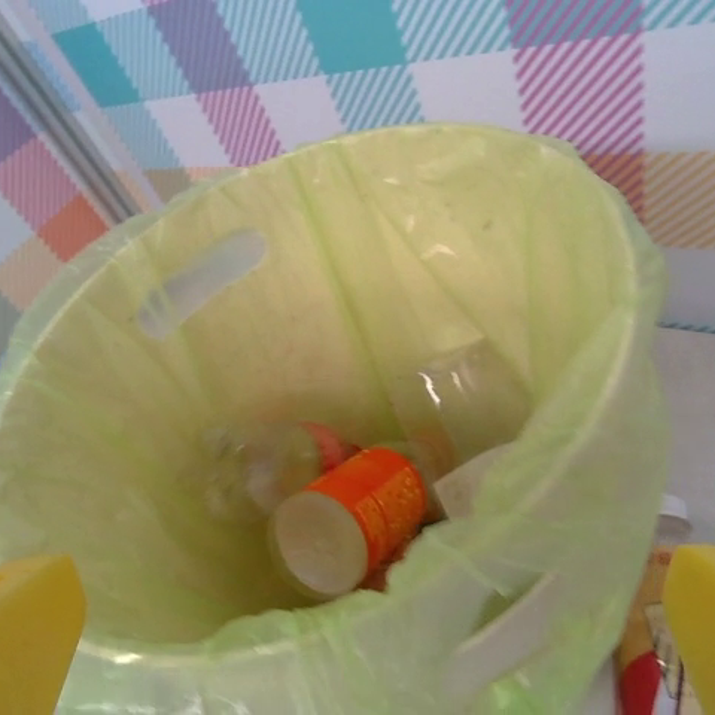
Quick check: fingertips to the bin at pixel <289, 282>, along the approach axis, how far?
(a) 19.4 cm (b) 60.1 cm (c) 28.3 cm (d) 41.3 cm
(c)
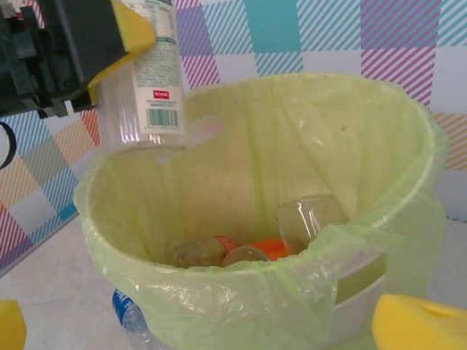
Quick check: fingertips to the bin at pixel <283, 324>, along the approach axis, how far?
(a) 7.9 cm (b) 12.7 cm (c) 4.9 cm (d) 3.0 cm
(c)
